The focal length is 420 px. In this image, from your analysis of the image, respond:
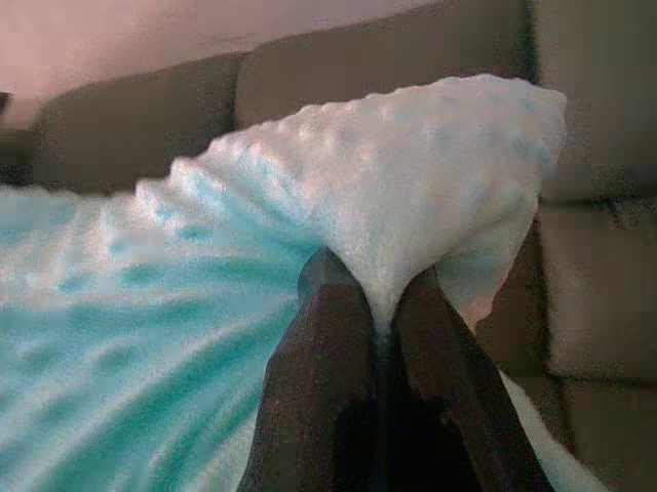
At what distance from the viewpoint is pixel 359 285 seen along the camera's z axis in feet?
0.248

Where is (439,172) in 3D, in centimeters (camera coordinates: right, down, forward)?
(2.7, -1.7, 9.9)

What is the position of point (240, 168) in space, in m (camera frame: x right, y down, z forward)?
(-0.026, -0.022, 0.124)

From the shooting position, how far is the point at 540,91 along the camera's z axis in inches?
6.18

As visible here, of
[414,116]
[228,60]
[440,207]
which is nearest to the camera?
[440,207]

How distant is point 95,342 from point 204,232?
0.133ft

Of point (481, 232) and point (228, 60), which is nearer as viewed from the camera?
point (481, 232)

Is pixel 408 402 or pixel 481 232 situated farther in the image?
pixel 481 232

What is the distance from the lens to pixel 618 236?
581mm

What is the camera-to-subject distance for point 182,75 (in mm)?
838

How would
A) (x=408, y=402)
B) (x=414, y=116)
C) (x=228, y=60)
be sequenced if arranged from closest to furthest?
1. (x=408, y=402)
2. (x=414, y=116)
3. (x=228, y=60)

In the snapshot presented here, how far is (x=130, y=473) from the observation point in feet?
0.273

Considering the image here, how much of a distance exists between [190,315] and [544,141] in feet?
0.383

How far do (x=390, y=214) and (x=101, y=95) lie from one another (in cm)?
97.5

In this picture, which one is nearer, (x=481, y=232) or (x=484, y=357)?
(x=484, y=357)

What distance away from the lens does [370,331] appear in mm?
67

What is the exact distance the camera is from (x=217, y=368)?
0.310ft

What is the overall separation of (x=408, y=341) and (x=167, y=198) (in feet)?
0.322

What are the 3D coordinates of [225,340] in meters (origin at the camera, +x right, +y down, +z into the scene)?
(-0.024, 0.023, 0.098)

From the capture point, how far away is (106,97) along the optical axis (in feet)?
2.830

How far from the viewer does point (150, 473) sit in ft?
0.267

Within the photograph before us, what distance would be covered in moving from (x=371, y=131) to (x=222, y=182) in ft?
0.152
